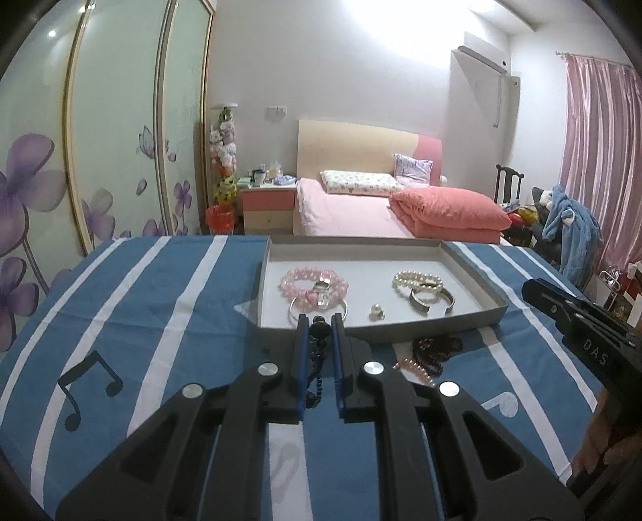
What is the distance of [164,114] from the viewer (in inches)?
42.22

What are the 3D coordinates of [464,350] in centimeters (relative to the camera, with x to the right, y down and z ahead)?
(17.0, 10.6, 24.3)

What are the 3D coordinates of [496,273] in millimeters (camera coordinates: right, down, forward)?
(357, 25, 407)

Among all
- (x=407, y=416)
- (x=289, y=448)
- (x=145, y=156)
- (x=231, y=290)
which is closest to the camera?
(x=407, y=416)

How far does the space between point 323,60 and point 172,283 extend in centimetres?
232.6

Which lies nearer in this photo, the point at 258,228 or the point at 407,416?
the point at 407,416

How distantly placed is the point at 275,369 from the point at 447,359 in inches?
9.19

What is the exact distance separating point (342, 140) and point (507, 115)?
91.69 inches

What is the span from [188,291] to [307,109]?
215.2 centimetres

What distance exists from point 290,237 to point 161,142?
4.452 feet

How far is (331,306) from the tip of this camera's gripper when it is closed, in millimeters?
176

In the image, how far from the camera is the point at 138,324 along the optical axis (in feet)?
0.776

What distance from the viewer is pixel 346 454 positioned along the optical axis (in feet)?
0.486

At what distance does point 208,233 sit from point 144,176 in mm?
1035

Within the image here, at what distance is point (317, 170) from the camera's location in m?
2.145

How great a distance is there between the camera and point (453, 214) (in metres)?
1.204

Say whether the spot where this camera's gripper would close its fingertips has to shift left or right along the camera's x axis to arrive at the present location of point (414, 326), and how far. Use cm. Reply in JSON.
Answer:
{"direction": "right", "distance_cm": 10.0}

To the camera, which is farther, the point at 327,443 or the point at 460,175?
the point at 460,175

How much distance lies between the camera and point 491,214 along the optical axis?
1215mm

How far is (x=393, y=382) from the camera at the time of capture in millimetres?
68

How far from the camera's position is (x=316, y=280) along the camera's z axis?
34.9 centimetres

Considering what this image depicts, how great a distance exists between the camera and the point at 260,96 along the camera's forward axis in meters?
1.801

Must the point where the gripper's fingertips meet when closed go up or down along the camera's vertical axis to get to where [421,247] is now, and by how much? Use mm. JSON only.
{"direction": "up", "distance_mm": 61}

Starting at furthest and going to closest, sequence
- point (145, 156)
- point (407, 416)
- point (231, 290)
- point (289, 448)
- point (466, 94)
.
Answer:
point (466, 94) > point (145, 156) > point (231, 290) > point (289, 448) > point (407, 416)

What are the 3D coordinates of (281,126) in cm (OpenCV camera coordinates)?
(-34.8, -121.9, 197.7)

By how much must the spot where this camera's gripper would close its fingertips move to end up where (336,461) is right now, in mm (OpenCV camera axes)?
(13, 118, 11)

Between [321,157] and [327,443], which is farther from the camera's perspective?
[321,157]
